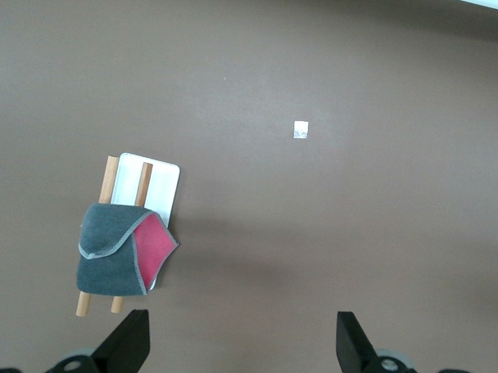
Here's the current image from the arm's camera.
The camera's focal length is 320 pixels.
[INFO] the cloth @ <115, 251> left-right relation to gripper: left
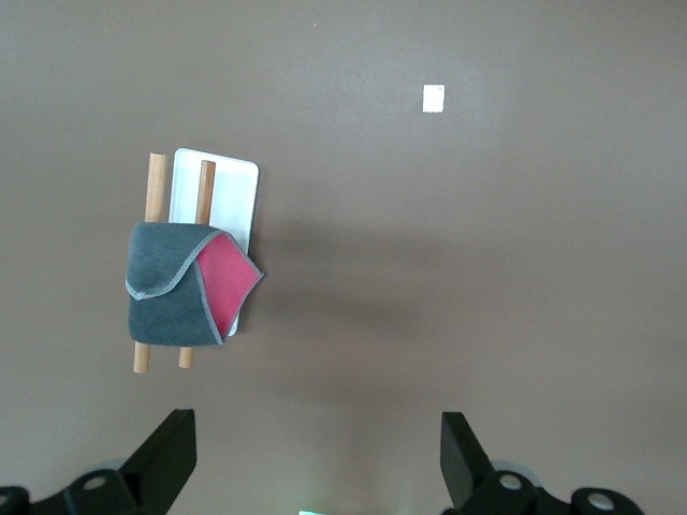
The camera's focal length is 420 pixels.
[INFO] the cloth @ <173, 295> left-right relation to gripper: left
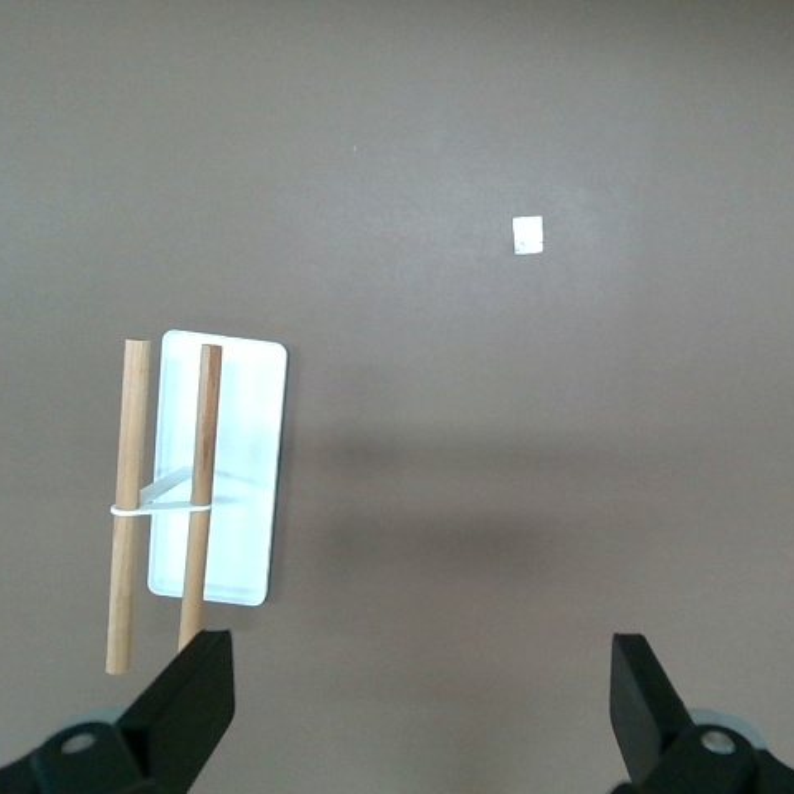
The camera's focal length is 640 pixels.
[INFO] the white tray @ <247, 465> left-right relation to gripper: left
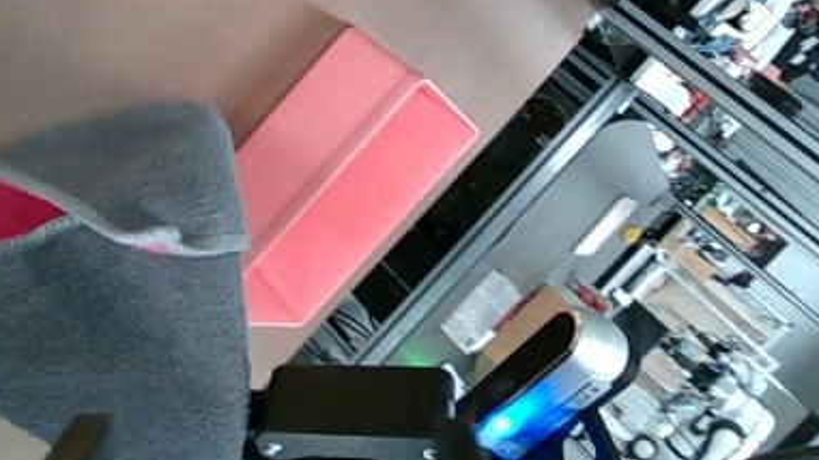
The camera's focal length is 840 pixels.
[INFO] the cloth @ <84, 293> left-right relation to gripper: left
